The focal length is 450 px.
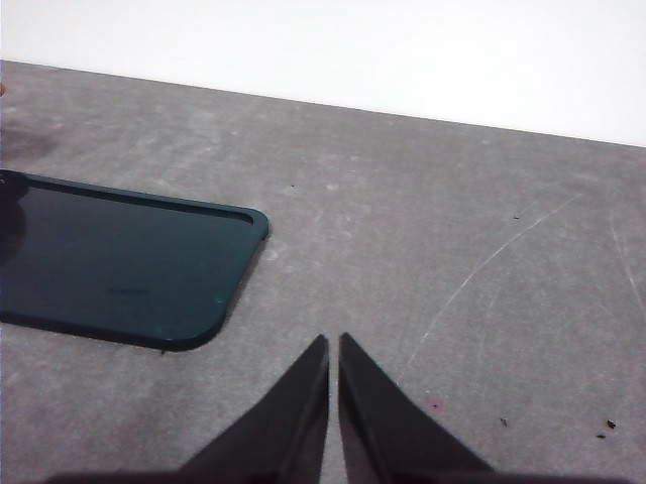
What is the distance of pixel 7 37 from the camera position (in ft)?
2.298

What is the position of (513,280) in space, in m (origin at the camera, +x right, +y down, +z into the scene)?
(0.144, 0.032, 0.361)

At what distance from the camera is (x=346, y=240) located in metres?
0.388

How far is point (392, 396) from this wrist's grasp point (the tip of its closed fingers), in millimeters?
37

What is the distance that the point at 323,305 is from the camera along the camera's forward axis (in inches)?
12.41

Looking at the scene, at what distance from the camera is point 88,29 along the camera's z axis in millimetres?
680

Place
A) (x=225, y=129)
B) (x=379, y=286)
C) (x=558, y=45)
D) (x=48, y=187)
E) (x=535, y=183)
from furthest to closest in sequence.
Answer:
(x=558, y=45) > (x=225, y=129) > (x=535, y=183) > (x=48, y=187) > (x=379, y=286)

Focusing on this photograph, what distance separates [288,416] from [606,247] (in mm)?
430

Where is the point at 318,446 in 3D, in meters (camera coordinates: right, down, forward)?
(-0.003, 0.045, 0.101)

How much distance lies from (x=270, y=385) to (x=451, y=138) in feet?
1.575

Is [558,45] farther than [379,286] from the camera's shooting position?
Yes

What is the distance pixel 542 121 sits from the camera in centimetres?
67.1

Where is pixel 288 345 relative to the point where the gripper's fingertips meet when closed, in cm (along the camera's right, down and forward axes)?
(-2.7, 3.5, 15.7)

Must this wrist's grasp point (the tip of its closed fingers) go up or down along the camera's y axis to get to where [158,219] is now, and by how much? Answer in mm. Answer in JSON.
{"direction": "up", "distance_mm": 47}

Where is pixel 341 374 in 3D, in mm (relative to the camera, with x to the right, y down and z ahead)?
(2, 31, 105)

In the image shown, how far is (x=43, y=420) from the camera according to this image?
22.3 centimetres

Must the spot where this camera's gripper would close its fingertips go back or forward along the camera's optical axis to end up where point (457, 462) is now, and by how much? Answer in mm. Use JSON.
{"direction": "back", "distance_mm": 55}

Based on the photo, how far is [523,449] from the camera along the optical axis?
0.236 m

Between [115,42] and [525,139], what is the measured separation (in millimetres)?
622

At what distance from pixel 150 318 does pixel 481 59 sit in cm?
56.5

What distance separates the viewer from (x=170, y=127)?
0.557m

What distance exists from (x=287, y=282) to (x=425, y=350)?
10.8cm

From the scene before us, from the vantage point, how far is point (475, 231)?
1.382 ft

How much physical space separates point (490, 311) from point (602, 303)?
0.095m

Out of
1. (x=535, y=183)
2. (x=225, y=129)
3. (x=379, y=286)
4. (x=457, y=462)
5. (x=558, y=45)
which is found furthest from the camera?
(x=558, y=45)

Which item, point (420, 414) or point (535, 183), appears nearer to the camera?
point (420, 414)

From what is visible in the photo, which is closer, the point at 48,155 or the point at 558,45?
the point at 48,155
